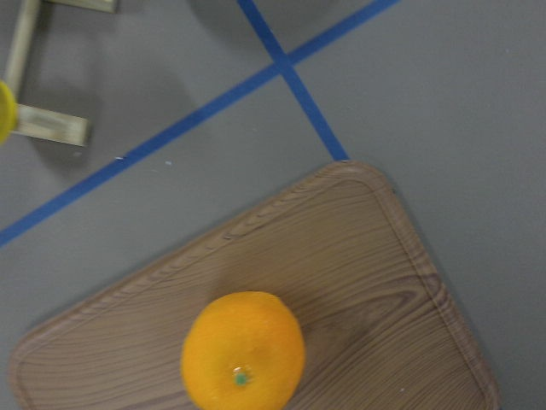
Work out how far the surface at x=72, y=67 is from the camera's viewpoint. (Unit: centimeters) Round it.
Somewhere near 29 centimeters.

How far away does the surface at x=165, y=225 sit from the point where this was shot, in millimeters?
The camera is 288 millimeters from the surface at x=165, y=225.

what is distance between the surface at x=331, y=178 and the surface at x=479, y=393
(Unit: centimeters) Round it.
18 centimeters or so.

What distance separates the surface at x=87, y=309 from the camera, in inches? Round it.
11 inches.

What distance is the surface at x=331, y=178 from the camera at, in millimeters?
That's 273 millimeters.

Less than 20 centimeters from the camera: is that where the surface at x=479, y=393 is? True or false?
false

